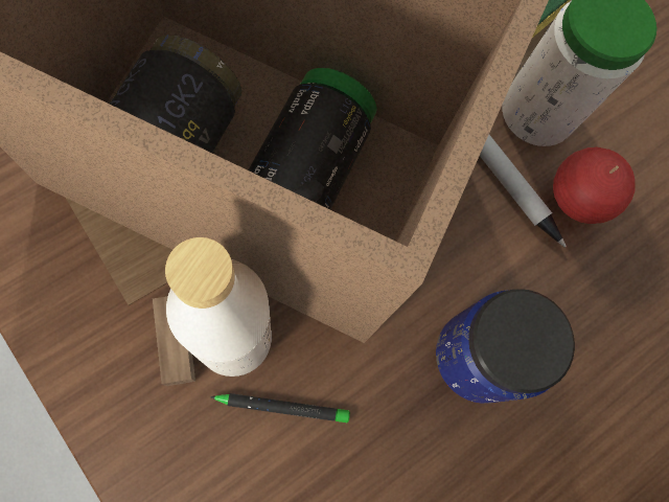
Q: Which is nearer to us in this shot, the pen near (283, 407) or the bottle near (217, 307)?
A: bottle
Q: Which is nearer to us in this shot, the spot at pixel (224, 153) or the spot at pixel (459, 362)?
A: spot at pixel (459, 362)
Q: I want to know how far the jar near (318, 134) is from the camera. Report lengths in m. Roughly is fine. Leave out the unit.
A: 0.48
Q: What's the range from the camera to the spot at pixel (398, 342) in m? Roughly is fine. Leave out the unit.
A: 0.52
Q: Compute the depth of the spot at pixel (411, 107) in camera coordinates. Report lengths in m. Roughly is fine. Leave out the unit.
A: 0.53
